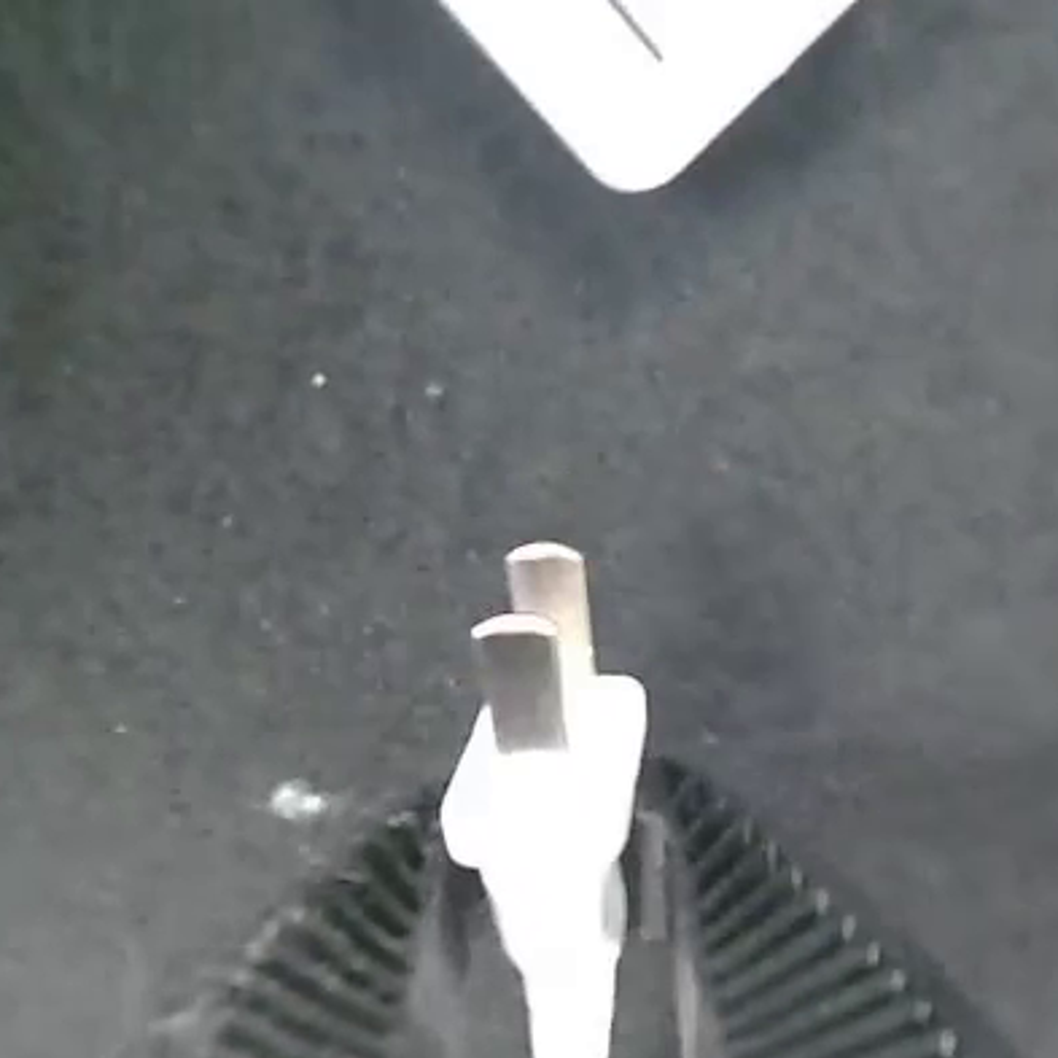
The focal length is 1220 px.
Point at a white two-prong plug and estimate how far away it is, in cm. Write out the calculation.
Position in the image: (545, 873)
Endpoints: (445, 807), (630, 825)
Apparent size = sqrt((630 - 445)^2 + (825 - 807)^2) = 186 px
Physical size: about 1.8 cm
Distance from the camera = focal length * physical size / apparent size = 1220 * 1.8 / 186 = 11.8 cm
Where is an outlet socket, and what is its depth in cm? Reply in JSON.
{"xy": [644, 76], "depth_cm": 9.2}
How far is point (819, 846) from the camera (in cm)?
14.6
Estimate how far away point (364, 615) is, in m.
0.132
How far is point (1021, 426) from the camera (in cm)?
12.5
